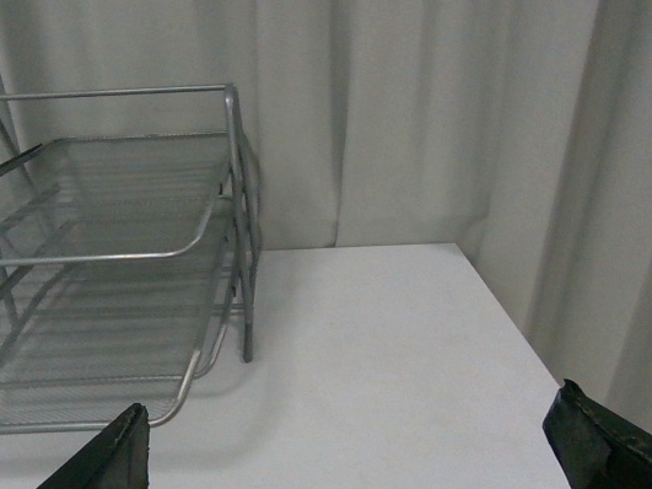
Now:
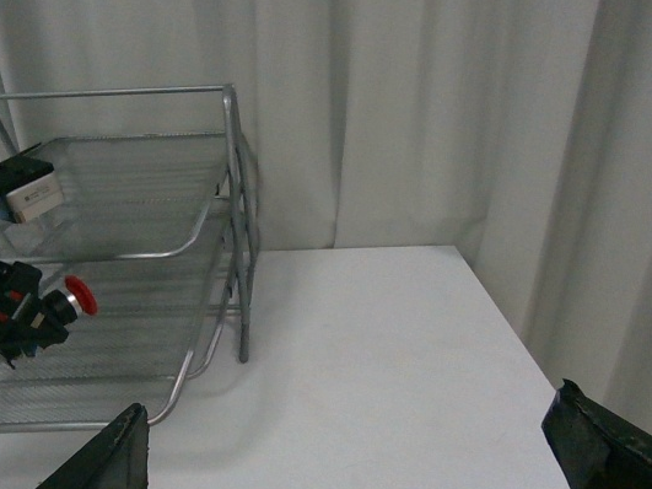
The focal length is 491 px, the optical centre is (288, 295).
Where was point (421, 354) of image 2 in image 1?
[424, 352]
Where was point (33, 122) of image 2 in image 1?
[34, 123]
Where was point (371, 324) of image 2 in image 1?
[374, 323]
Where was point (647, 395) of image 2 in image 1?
[650, 391]
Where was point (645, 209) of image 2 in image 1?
[647, 205]
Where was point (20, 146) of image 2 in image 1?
[21, 148]
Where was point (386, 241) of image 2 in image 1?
[387, 239]
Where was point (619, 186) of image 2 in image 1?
[621, 182]
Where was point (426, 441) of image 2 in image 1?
[431, 439]
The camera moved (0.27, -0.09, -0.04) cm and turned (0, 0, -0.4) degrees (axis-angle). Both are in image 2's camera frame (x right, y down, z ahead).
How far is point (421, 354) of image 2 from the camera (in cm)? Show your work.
Match in image 1: (424, 352)
Lens distortion: small
With the camera's turn undone = (424, 352) rotated by (0, 0, 0.4) degrees = (424, 353)
Parallax in x = 424 − 421 = 3 px, too small to triangulate
Estimated depth ≈ 54.3 cm
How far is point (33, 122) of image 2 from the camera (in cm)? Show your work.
Match in image 1: (34, 123)
Lens distortion: small
With the camera's turn undone = (34, 123) rotated by (0, 0, 0.4) degrees = (35, 121)
Parallax in x = 35 − 33 = 2 px, too small to triangulate
Estimated depth ≈ 63.5 cm
